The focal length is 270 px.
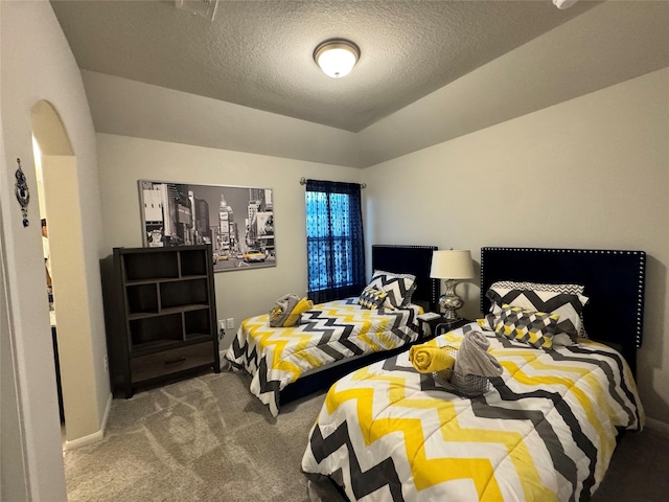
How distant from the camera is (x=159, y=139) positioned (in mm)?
2732

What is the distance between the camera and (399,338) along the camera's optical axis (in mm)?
2719

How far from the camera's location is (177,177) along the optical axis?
285 cm

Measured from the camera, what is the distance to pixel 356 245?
396cm

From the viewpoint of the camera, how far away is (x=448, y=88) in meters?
2.39

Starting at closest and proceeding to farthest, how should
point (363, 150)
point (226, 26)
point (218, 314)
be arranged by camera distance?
point (226, 26) → point (218, 314) → point (363, 150)

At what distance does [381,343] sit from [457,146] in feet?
7.15

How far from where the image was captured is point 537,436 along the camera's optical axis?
1066 millimetres

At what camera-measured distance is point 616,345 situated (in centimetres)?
205

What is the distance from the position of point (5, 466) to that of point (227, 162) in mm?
2831

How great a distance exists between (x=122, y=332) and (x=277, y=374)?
1.46 meters

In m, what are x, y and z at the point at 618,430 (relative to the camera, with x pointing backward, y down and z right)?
(-1.72, 1.12, 1.78)

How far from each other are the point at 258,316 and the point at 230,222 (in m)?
1.12

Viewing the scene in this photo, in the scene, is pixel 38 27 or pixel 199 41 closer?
pixel 38 27

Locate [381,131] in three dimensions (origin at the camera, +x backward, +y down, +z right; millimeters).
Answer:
(-3230, -1412, 549)

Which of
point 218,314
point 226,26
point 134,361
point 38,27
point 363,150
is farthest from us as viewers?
point 363,150

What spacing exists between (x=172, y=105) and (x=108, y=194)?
1029 millimetres

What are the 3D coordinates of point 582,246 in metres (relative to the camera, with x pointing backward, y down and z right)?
(-2.14, -0.04, 1.94)

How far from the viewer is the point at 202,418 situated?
6.82ft

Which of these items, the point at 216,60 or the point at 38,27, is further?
the point at 216,60

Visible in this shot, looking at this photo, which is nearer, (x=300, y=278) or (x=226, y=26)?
(x=226, y=26)

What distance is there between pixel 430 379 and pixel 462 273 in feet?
4.54

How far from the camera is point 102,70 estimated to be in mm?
2039
